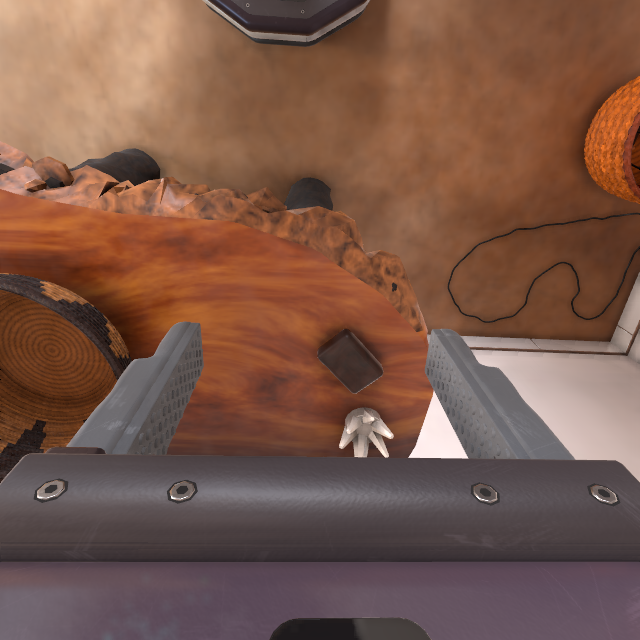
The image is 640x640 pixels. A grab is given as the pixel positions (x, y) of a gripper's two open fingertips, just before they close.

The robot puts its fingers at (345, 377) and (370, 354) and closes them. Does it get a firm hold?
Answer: No

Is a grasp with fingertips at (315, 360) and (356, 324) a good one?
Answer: Yes

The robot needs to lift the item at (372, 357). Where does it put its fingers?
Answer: [[328, 373], [371, 342]]

